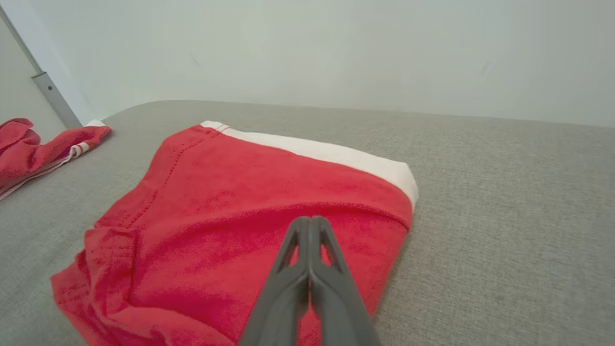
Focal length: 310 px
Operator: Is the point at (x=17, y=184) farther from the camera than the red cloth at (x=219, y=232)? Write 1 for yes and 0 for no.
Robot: 1
